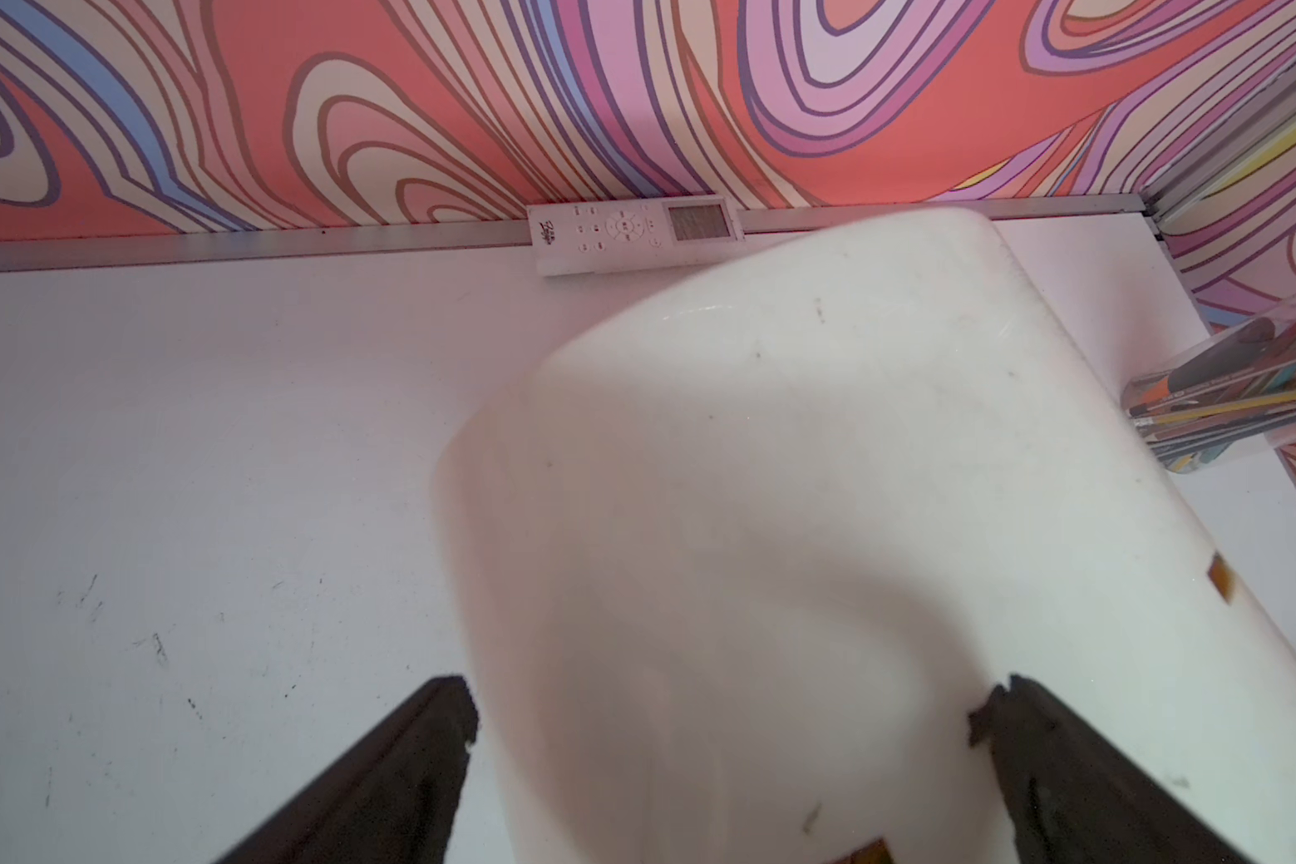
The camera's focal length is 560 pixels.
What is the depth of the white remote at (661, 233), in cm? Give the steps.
True span ≈ 15.0 cm
Opposite edges: (531, 241), (739, 229)
Apparent span = √((739 − 531)² + (241 − 229)²) = 208 px
Depth = focal length × true span / apparent span = 560 × 15.0 / 208 = 40.4 cm
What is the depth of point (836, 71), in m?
0.385
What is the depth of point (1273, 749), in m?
0.110
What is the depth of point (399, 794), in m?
0.080
